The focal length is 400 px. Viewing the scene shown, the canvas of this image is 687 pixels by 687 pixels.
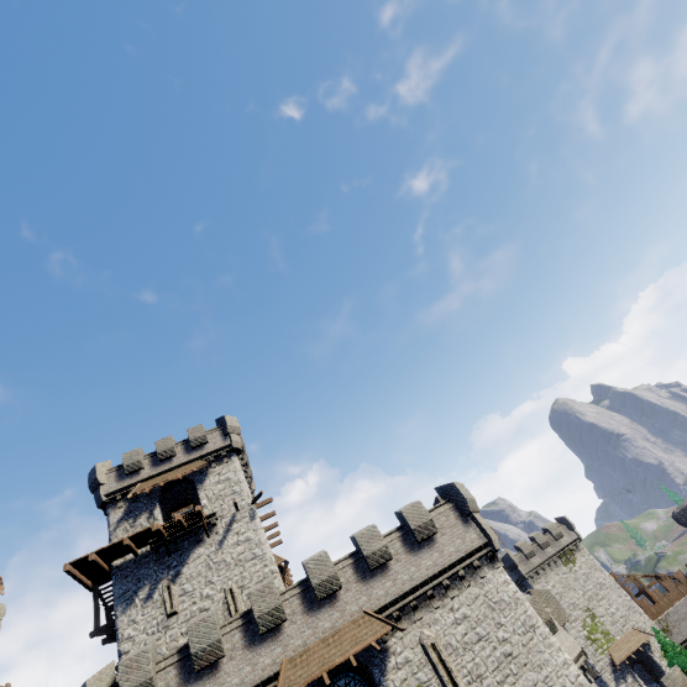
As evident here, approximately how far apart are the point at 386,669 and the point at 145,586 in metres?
16.1

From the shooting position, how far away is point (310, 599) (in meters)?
19.8

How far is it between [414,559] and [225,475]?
16052 mm

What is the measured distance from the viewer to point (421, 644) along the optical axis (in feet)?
62.3

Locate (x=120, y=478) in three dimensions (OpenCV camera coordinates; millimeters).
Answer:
(-17180, 10865, 29721)

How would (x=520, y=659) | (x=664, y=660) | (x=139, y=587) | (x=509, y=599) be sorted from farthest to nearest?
(x=664, y=660), (x=139, y=587), (x=509, y=599), (x=520, y=659)

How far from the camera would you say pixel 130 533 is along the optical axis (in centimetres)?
2734

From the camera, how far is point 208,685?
1734cm

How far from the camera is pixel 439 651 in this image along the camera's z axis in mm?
18774

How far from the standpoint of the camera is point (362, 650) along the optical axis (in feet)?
61.7

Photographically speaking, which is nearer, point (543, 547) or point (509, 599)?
point (509, 599)

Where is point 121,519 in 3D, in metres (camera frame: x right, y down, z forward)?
(-16.06, 13.15, 28.00)

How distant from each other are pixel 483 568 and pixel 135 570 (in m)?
21.7

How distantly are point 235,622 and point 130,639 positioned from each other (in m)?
9.26

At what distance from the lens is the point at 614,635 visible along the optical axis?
4660cm

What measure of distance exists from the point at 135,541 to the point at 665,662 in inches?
2220

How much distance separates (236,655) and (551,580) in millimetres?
46926

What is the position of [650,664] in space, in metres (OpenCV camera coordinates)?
(33.36, 35.73, 45.50)

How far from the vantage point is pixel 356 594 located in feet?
65.9

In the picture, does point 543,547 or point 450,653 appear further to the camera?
point 543,547

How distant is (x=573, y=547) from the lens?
53.3 m

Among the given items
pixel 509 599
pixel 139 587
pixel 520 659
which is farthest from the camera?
pixel 139 587

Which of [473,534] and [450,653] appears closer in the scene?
[450,653]
